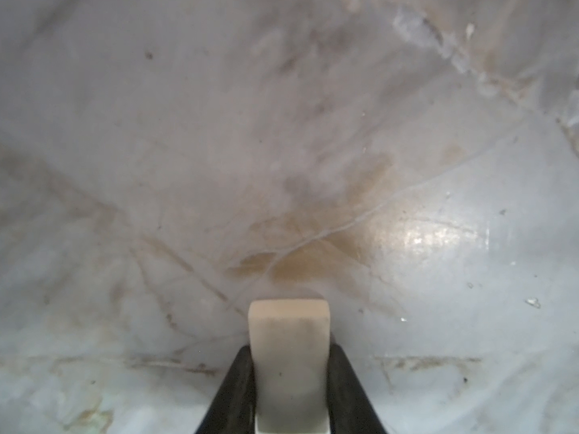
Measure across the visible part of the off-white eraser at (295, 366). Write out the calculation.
Real size ≈ 2.2 cm
Opposite edges: (254, 366), (326, 366)
Apparent size = 326 - 254 = 72 px
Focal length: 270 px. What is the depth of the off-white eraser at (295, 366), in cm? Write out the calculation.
Distance from the camera = focal length · real size / apparent size = 270 · 2.2 / 72 = 8.2 cm
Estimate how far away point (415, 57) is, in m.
0.067
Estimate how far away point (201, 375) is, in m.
0.091
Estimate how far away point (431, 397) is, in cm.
9.4
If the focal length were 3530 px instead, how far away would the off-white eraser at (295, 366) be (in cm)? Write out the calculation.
Distance from the camera = focal length · real size / apparent size = 3530 · 2.2 / 72 = 107.9 cm
